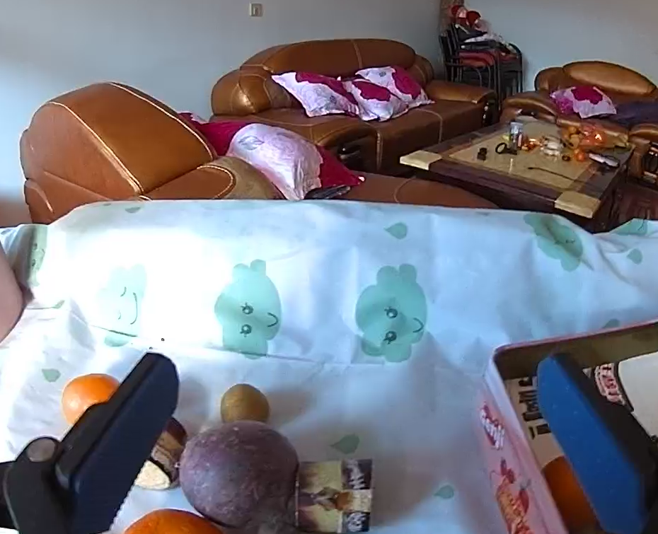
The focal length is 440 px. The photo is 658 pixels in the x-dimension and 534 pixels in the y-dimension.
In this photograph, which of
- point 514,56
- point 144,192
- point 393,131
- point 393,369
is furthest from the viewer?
point 514,56

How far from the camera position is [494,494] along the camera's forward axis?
172 millimetres

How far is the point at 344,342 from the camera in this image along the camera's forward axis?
0.878ft

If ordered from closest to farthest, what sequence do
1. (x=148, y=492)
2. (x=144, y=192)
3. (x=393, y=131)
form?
1. (x=148, y=492)
2. (x=144, y=192)
3. (x=393, y=131)

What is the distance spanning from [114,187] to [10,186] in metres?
1.286

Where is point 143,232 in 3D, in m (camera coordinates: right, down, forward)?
(-0.138, -0.024, 0.301)

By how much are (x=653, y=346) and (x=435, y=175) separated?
139.9cm

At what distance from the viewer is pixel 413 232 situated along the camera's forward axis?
0.275 m

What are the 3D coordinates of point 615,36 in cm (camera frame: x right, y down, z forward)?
(265.7, -211.3, 295.4)

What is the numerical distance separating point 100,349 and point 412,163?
152.6cm

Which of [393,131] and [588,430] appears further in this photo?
[393,131]

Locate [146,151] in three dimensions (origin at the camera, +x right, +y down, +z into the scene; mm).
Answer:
(-482, -292, 1032)

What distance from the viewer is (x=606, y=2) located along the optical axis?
285.2cm

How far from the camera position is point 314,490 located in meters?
0.155

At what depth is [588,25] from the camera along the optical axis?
10.082ft

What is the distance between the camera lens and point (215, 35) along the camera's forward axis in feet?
7.583

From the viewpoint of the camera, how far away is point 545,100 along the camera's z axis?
2993 mm

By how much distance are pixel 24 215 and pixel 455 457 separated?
2367 mm

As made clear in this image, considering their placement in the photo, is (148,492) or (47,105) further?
(47,105)

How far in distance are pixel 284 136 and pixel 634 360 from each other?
1.286m

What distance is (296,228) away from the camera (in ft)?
0.950

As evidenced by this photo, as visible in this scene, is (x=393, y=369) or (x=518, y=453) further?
(x=393, y=369)

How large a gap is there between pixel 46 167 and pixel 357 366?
156.7 centimetres
